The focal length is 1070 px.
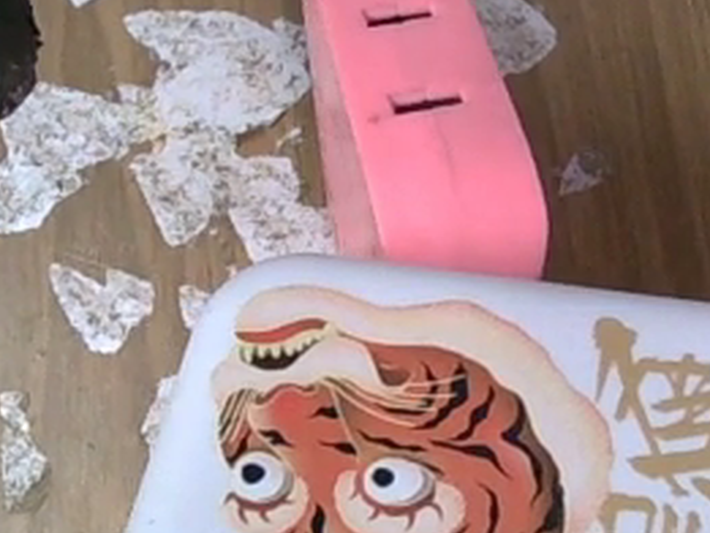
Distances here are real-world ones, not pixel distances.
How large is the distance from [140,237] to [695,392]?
0.120 m

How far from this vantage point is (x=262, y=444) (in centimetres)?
8.0

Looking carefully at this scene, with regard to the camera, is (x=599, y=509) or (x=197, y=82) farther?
(x=197, y=82)

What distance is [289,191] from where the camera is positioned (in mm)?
179

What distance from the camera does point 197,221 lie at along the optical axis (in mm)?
180

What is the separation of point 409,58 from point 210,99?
0.265 ft

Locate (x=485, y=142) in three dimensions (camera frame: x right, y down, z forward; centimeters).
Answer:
(1.3, -1.2, 10.3)

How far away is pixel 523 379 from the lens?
8.0 centimetres

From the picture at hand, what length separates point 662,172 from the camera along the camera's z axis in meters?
0.170

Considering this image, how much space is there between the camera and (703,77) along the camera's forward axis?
0.567 ft

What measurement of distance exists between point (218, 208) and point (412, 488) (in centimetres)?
11.0

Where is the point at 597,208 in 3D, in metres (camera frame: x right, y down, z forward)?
(0.039, -0.010, 0.170)

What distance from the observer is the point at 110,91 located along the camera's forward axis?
189 mm

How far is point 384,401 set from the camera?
0.263ft

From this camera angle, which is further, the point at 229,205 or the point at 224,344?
the point at 229,205

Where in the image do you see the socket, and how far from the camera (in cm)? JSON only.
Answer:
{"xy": [428, 118], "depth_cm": 10.5}

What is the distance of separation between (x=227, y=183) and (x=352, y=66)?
7.4cm

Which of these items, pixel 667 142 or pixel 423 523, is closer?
pixel 423 523
